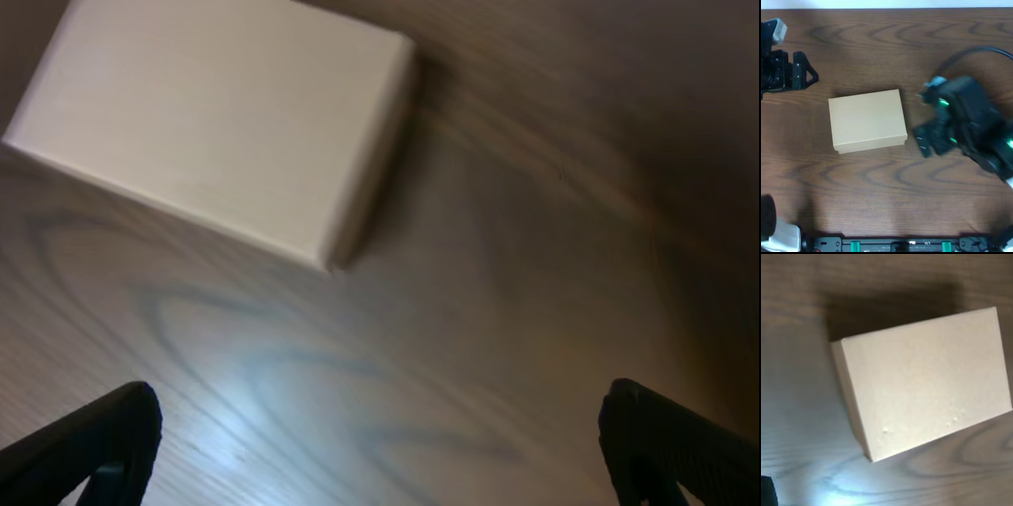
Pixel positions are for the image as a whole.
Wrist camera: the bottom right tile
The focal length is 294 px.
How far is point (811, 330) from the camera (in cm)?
37.3
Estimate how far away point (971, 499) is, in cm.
50.5
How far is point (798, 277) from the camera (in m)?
0.361
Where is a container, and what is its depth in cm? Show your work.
Position in the image: (924, 382)
Opposite edges: (912, 323), (940, 438)
Apparent span = √((940 - 912)² + (438 - 323)²) = 118 px
Actual span ≈ 13.6 cm
Depth = focal length · actual span / apparent span = 294 · 13.6 / 118 = 33.9 cm
